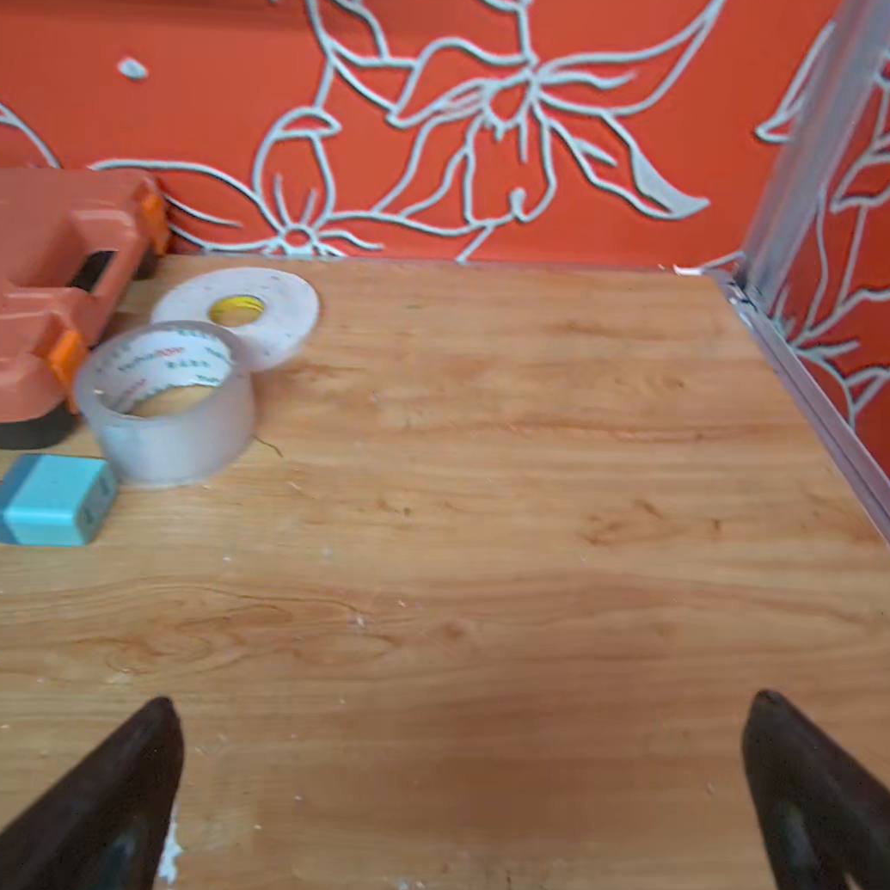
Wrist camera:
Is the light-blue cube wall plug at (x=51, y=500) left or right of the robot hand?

That's left.

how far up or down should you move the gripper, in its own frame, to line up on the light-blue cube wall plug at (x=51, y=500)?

Move 8.7 cm down.

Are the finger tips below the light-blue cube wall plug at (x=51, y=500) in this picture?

Yes.

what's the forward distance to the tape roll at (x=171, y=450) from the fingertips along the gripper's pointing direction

Close to 21.5 cm.

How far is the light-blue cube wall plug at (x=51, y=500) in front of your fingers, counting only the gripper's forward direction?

It's 17.6 cm.

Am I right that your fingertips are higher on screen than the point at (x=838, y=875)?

Yes.

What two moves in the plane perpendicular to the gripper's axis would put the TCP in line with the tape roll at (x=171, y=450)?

It's 16.9 cm to the left and 8.3 cm down.

